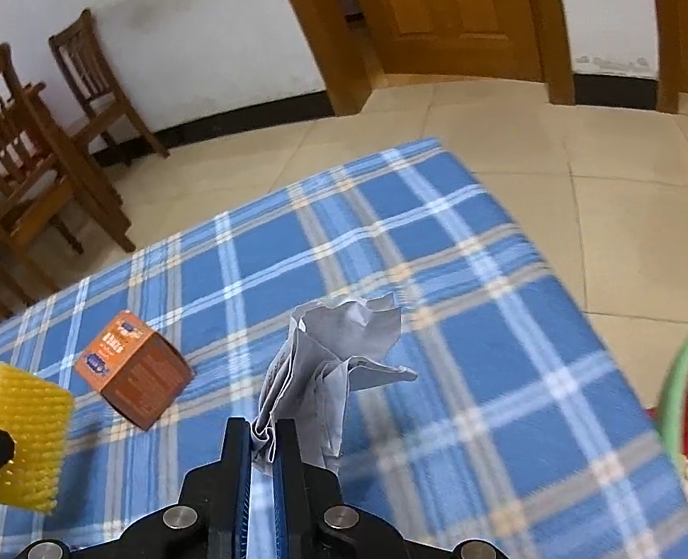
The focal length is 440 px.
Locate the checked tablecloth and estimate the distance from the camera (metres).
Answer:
(452, 401), 0.192 metres

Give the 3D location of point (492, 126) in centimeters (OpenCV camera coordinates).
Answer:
(53.1, -53.0, 140.3)

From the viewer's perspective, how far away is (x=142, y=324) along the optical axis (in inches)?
8.91

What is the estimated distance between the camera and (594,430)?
0.160 metres

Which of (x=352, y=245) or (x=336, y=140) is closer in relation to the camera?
(x=352, y=245)

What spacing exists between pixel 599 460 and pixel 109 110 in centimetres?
219.8

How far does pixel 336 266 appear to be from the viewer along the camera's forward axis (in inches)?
11.08

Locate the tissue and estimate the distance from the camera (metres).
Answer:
(331,379), 0.136 metres

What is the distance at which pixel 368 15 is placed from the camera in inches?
69.27

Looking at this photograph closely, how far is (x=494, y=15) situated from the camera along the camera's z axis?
57.23 inches

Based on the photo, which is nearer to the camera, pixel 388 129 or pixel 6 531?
pixel 6 531

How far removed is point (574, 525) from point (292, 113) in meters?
1.923

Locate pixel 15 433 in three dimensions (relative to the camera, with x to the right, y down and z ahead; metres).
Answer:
(-0.172, 0.081, 0.175)

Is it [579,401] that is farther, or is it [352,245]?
[352,245]

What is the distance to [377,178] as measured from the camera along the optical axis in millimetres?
339

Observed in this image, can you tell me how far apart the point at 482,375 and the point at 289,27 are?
67.35 inches

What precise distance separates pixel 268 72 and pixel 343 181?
1.615m

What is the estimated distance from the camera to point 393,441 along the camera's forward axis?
187 millimetres

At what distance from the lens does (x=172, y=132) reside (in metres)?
2.084
